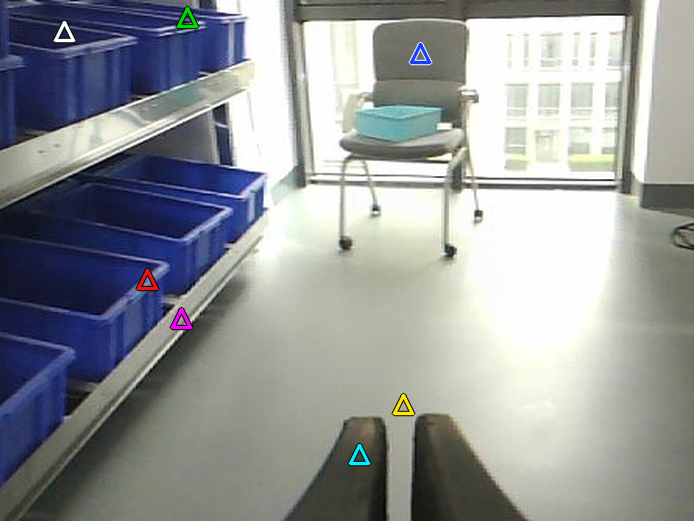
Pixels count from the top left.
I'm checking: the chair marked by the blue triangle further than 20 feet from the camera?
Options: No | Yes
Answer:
No
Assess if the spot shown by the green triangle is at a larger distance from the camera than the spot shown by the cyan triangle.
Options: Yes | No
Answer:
Yes
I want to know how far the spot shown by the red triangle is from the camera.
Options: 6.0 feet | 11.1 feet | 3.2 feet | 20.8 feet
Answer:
6.0 feet
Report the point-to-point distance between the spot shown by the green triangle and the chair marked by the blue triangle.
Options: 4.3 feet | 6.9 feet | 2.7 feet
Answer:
4.3 feet
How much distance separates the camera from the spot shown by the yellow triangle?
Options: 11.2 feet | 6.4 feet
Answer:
6.4 feet
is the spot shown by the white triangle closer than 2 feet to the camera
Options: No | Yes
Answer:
No
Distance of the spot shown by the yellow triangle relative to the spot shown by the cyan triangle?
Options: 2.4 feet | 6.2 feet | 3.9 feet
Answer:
6.2 feet
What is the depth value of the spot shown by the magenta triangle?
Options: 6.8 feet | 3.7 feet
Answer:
6.8 feet
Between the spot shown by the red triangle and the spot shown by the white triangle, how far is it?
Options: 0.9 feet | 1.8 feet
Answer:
1.8 feet
